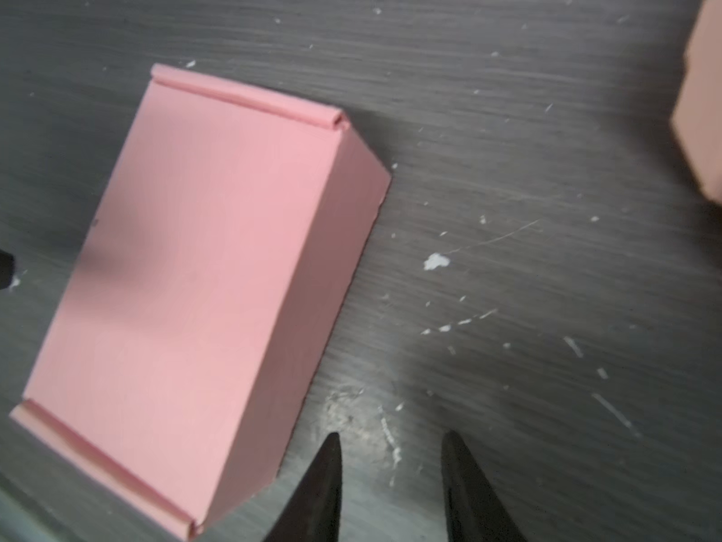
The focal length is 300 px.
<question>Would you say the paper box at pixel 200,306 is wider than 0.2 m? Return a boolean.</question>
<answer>false</answer>
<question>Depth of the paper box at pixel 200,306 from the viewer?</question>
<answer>About 0.116 m from the camera.</answer>
